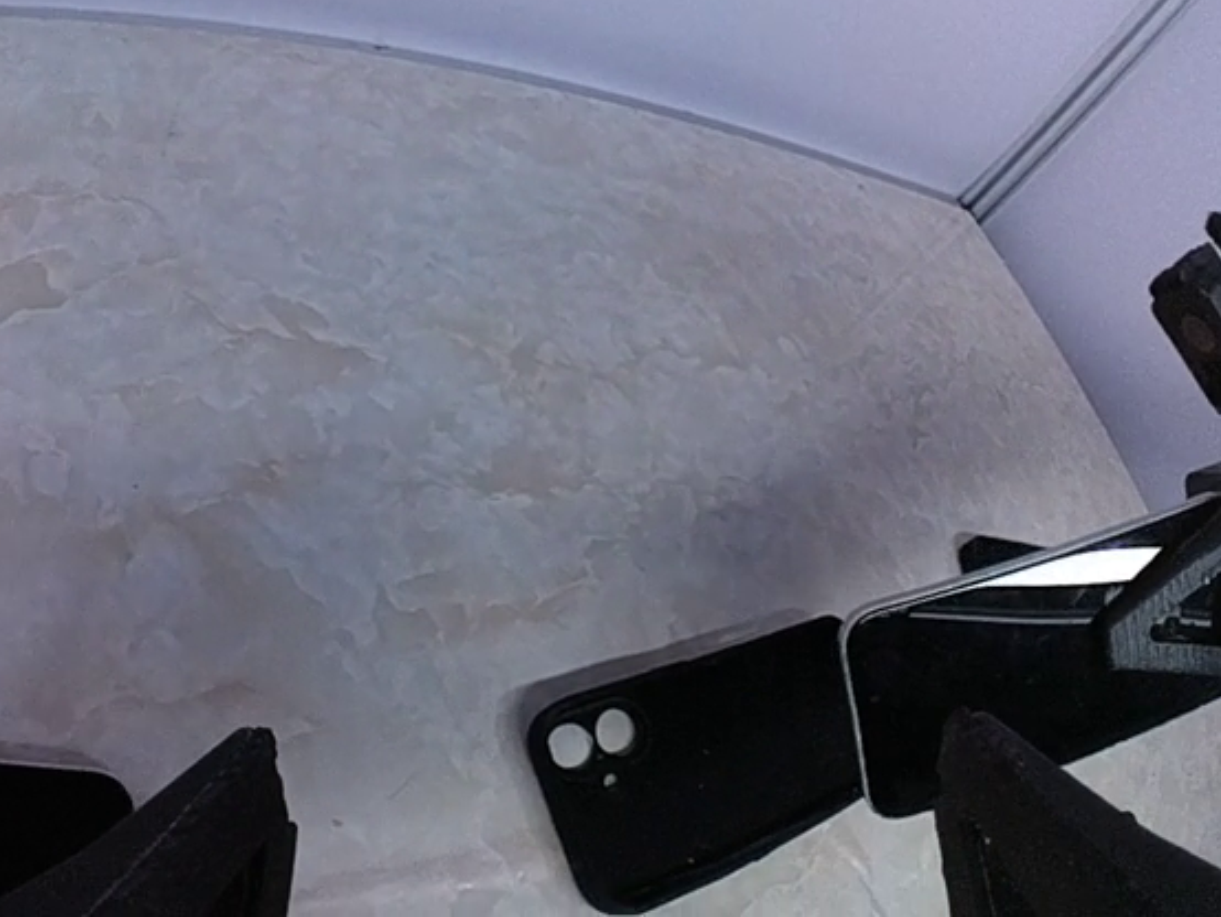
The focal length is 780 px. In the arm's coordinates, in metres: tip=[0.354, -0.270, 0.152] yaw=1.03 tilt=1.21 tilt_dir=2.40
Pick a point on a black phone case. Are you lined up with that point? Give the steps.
Black phone case: at (743, 761)
Going straight down, the gripper lands at: (383, 856)
Gap right in the picture ~ 0.126 m
Gap up in the picture ~ 0.041 m
Picture right, in the arm's axes = (cos(yaw), sin(yaw)) = (cos(1.03), sin(1.03)) = (0.515, 0.857)
Picture up, in the arm's axes = (-sin(yaw), cos(yaw)) = (-0.857, 0.515)
Move = gap right * picture right + gap up * picture up = 0.126 * (0.515, 0.857) + 0.041 * (-0.857, 0.515) = (0.030, 0.129) m
Goal = tip + move = (0.354, -0.270) + (0.030, 0.129) = (0.384, -0.141) m
Distance to move = sqrt(0.030**2 + 0.129**2) = 0.132 m
Lined up (within 0.02 m)? 0.132 >= 0.02, so no
